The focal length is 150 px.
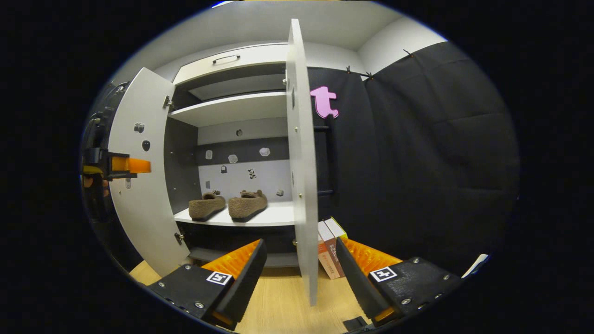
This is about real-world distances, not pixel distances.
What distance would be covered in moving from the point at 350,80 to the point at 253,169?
47.25 inches

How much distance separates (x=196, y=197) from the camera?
620mm

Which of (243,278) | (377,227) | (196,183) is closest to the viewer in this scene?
(243,278)

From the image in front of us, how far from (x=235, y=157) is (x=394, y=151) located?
1076mm

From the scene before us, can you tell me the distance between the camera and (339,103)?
1031 millimetres

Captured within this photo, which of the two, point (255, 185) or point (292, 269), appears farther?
point (255, 185)

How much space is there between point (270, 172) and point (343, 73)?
1.219 m

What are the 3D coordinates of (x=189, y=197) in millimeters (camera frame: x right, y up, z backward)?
(-519, -147, -562)

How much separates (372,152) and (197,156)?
1177 mm

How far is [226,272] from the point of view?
0.078 meters

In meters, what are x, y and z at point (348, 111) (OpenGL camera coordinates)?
(0.394, 0.530, -1.033)

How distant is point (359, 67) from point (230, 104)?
1.618m

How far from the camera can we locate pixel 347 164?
1.012 meters

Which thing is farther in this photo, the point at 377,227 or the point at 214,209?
the point at 377,227

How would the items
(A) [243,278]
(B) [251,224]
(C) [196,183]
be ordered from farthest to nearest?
(C) [196,183], (B) [251,224], (A) [243,278]

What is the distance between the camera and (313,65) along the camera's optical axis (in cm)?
115.0

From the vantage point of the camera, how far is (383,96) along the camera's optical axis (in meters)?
0.979

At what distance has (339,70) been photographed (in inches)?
41.56

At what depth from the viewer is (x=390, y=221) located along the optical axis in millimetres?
921

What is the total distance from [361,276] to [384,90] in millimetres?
1434

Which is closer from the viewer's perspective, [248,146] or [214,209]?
[214,209]

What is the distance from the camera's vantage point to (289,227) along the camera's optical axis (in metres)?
0.747

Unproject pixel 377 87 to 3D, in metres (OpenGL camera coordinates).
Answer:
(0.733, 0.866, -1.012)
